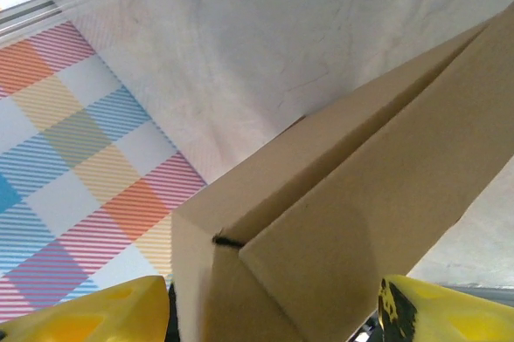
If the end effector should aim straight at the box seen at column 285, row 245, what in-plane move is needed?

right by 0.3 centimetres, up by 1.3 centimetres

